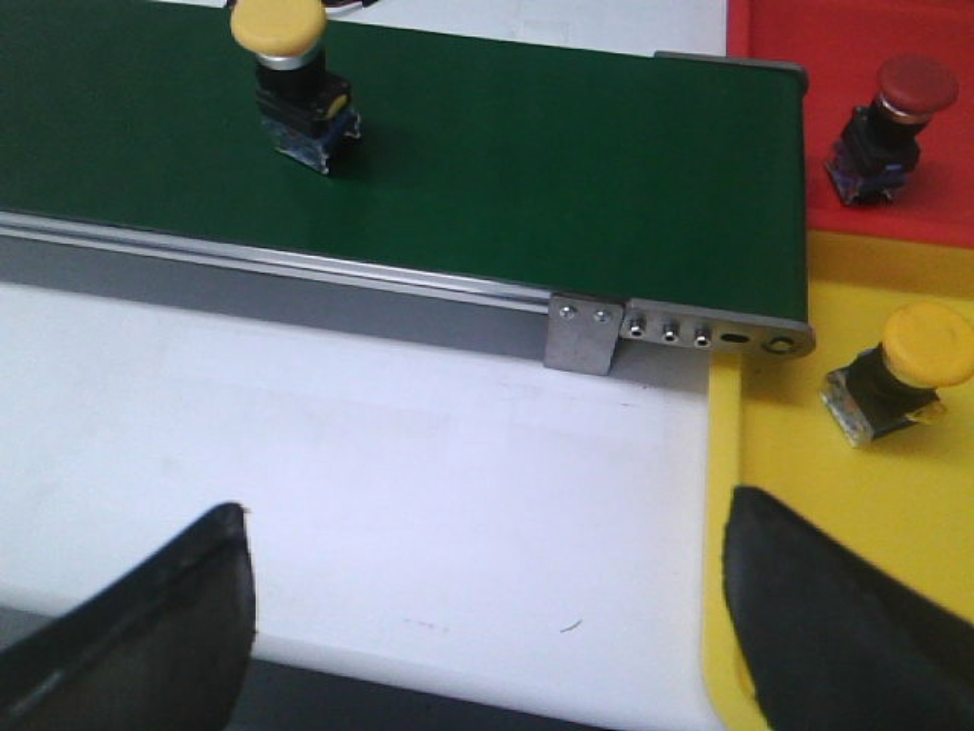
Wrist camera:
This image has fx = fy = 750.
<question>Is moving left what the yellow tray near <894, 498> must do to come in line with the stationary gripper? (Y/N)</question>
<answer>Y</answer>
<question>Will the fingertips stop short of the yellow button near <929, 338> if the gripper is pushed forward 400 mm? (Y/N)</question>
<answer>N</answer>
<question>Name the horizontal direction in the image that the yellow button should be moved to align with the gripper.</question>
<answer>left</answer>
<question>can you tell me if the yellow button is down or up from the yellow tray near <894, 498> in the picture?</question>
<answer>up</answer>
